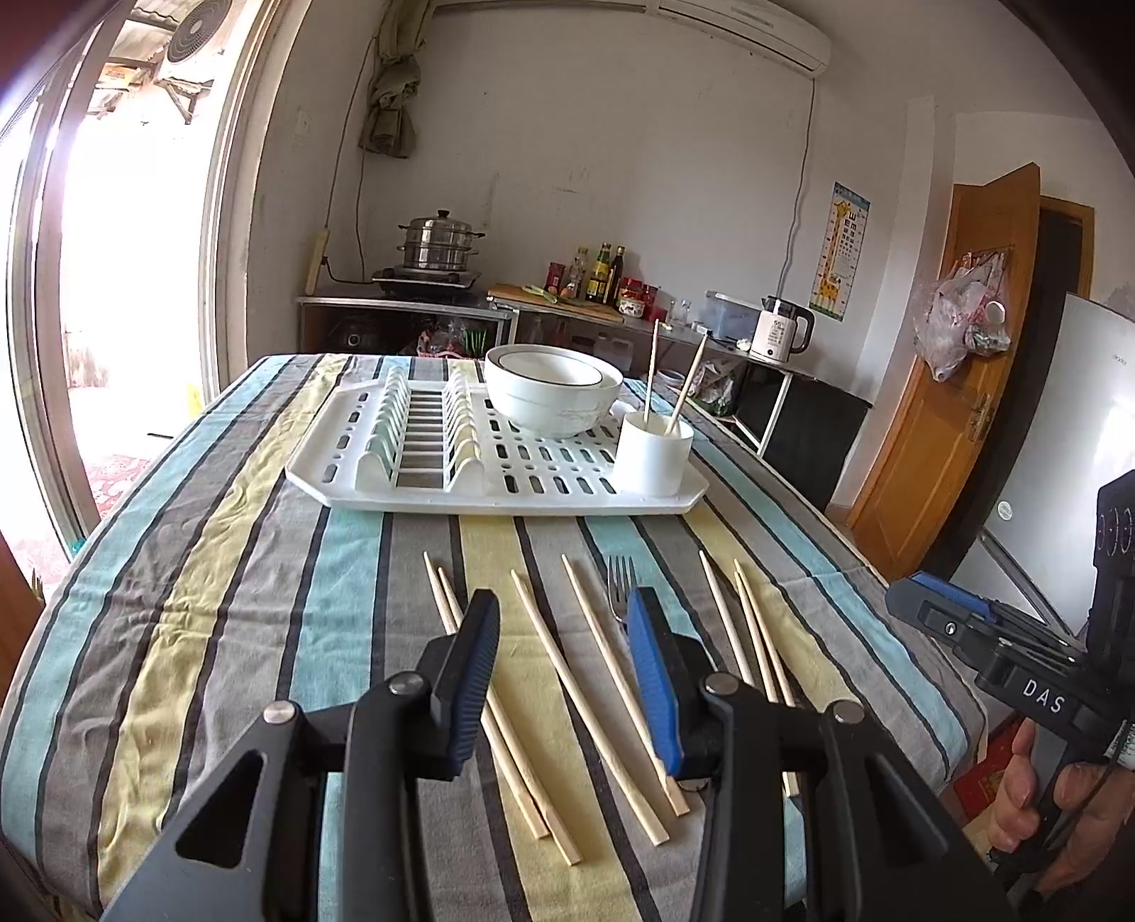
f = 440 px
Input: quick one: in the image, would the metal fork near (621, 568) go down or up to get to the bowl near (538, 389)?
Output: up
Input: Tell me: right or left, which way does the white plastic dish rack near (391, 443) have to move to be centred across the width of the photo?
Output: right
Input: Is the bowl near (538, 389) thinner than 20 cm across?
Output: yes
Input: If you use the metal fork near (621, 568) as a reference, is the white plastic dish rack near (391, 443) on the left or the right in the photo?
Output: left
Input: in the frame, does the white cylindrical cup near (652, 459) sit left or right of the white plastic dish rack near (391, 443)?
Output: right
